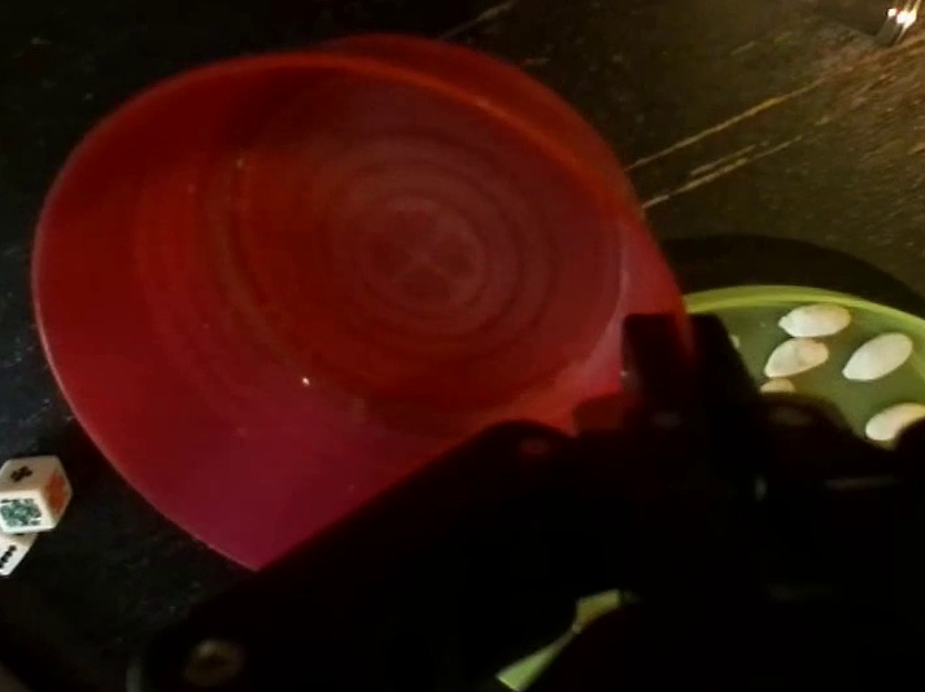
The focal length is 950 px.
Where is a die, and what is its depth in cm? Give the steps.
Location: (29, 493)
Opposite edges: (24, 459), (33, 531)
Size in pixels = √((33 − 24)² + (531 − 459)²) = 73 px
Real size ≈ 2.2 cm
Distance = focal length × real size / size in pixels = 950 × 2.2 / 73 = 28.6 cm
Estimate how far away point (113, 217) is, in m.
0.182
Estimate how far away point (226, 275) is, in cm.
20.2
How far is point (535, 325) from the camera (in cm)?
20.8
